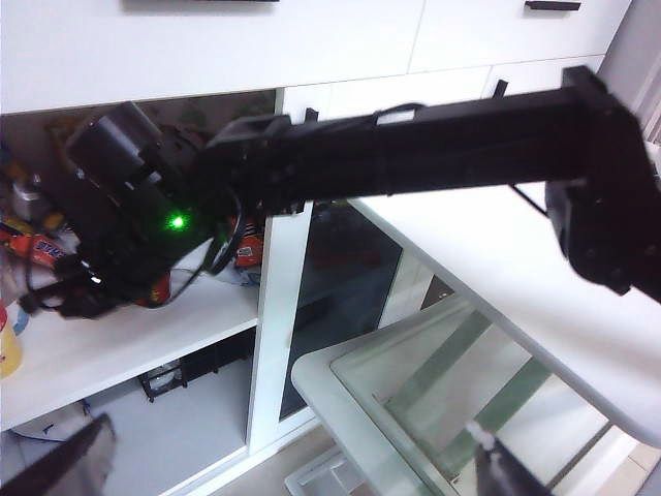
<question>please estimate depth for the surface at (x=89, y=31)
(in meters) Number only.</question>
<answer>0.385</answer>
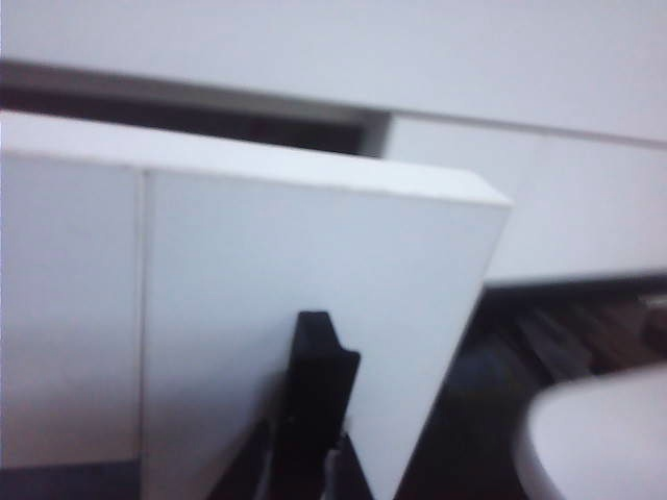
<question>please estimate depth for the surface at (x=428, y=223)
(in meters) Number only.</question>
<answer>0.089</answer>
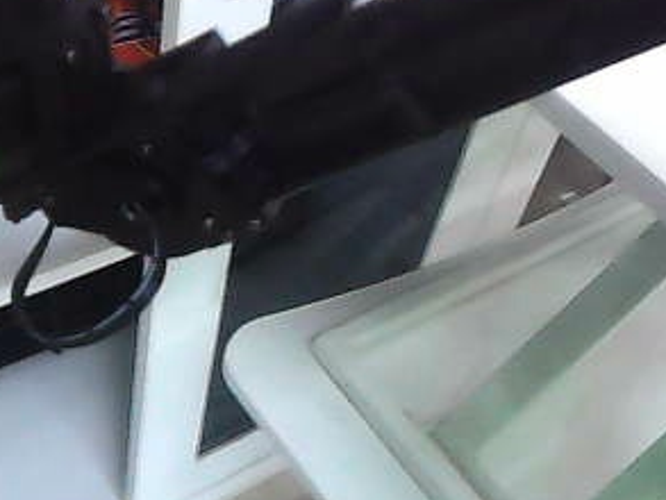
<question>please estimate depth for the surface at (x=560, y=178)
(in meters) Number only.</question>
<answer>1.076</answer>
